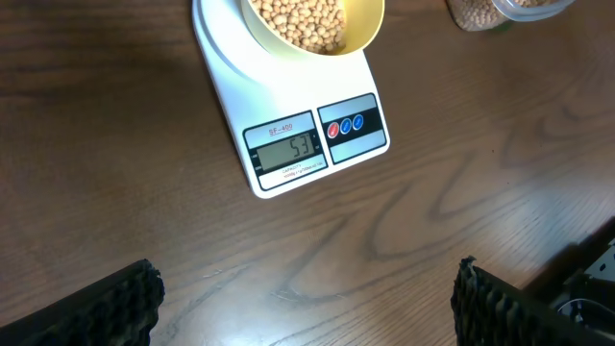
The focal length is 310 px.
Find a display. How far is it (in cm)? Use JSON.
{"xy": [284, 152], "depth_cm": 27.5}
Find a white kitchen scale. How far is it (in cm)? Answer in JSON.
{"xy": [302, 107], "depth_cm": 28.2}
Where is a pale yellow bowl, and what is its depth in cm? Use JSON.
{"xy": [359, 25], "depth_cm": 26.8}
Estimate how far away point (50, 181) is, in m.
0.223
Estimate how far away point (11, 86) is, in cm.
22.1
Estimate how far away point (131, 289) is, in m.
0.084
